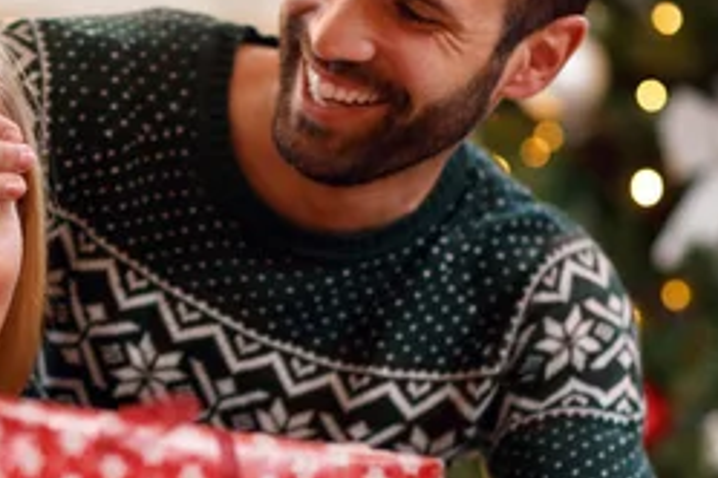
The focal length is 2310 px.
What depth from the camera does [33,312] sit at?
64.9 inches

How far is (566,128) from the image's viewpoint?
10.9 feet

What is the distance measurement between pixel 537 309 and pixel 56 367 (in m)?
0.41

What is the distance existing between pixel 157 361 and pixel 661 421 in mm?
1372

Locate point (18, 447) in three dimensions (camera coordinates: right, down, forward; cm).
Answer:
(-17, 10, 112)

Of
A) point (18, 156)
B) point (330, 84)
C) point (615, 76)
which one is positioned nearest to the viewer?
point (18, 156)

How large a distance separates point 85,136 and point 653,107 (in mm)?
1519

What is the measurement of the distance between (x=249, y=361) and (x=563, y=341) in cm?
26

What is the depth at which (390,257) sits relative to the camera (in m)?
1.96

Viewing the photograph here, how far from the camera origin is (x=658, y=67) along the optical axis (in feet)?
10.8

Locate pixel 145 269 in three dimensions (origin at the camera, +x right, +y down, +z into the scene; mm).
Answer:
(-179, 25, 1941)

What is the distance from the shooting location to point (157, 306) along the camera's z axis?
1.93 metres

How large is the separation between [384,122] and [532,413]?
0.27 metres

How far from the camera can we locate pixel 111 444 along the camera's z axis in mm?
1151

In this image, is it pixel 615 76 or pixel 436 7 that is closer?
pixel 436 7

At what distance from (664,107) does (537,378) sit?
145 cm

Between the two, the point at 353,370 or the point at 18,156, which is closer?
the point at 18,156

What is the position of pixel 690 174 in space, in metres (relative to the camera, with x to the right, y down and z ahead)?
(0.46, -0.09, 3.26)

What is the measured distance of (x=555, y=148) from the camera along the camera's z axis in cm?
327

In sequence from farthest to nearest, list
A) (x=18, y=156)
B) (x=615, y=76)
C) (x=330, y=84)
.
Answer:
(x=615, y=76), (x=330, y=84), (x=18, y=156)

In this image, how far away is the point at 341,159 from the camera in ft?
6.11

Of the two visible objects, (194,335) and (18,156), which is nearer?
(18,156)

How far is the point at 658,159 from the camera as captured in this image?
3.29m
